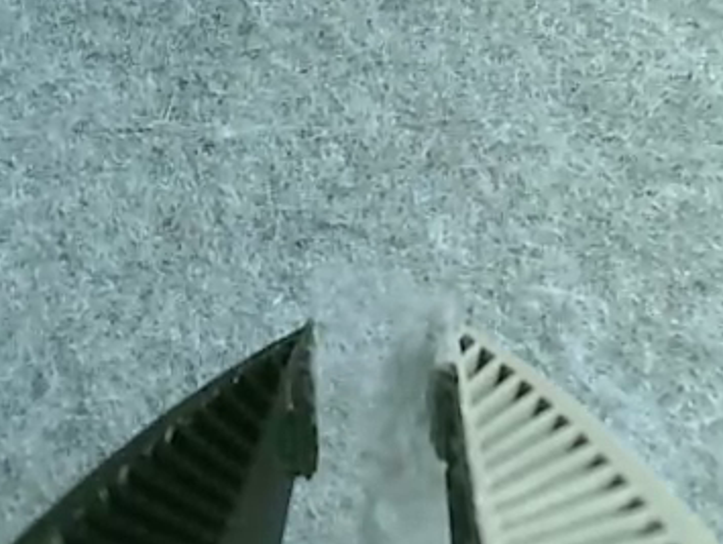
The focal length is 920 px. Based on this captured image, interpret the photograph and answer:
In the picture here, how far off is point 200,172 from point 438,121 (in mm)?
50

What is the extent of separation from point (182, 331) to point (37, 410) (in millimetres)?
31

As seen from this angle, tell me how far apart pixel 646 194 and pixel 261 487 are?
10.9 centimetres

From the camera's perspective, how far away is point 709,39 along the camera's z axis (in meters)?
0.189

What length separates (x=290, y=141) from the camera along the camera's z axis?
0.617 feet

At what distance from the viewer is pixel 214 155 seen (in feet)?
0.617

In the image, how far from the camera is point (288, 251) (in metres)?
0.185

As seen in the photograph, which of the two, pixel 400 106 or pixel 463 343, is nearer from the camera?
pixel 463 343

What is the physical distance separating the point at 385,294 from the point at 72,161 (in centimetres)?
7.0

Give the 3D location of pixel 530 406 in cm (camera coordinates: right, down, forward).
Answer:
(2.1, 1.6, 11.3)

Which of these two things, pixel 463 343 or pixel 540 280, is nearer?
pixel 463 343

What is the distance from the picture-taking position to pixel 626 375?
0.178m

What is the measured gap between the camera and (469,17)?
0.191 meters

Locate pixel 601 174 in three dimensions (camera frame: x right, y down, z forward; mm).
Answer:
(48, -20, 185)

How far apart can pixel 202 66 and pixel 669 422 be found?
0.384 ft

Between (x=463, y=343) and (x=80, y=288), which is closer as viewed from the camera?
(x=463, y=343)

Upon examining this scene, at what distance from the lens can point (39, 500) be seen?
0.587 feet

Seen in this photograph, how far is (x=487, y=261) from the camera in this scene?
0.599ft

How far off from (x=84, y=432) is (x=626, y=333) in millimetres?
107

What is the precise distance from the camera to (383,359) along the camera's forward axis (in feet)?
0.592

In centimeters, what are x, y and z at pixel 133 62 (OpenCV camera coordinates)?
(-4.8, -4.4, 19.1)
